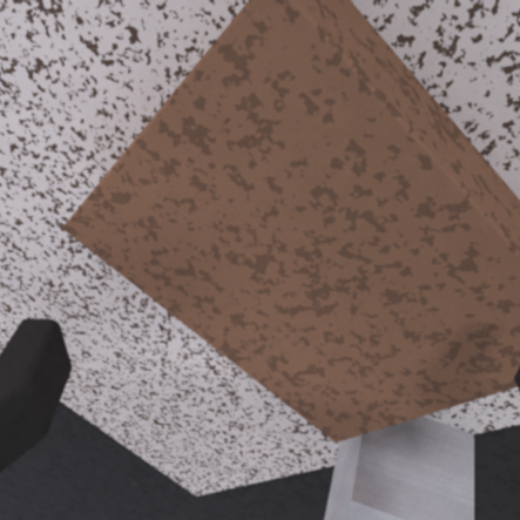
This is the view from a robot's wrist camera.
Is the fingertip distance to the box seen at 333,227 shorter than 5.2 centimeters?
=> Yes
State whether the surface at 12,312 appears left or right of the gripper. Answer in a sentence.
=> To grasp the surface at 12,312, the jaws have to slide left.
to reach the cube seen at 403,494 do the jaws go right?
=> Yes
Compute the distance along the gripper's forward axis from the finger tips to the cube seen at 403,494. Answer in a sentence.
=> The forward offset of the cube seen at 403,494 from the gripper's fingertips along the gripper's pointing direction is 1.9 centimeters.
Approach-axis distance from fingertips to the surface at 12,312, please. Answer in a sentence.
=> Only counting the approach direction, the surface at 12,312 is forward of the fingertip plane by 10.6 centimeters.
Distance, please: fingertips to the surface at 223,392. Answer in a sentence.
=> Right now, the surface at 223,392 is 14.0 centimeters from the gripper tips.
